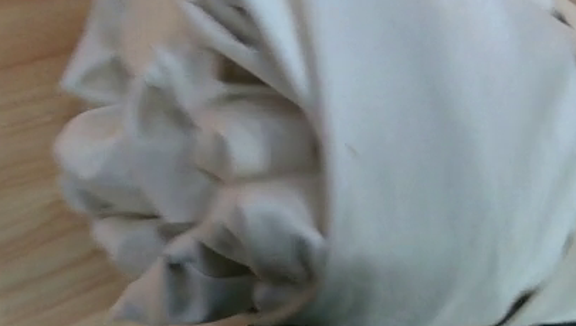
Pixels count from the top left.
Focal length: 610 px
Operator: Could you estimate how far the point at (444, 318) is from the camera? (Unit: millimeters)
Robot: 87 mm from the camera.
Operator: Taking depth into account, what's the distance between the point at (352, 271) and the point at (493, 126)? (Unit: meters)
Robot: Approximately 0.027 m.
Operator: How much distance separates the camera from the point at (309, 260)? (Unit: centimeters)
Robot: Maybe 8.0 cm.
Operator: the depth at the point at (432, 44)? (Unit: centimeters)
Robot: That's 8.0 cm.
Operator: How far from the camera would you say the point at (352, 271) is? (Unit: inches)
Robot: The point at (352, 271) sits about 3.1 in away.
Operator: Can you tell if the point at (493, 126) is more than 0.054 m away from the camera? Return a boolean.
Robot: true
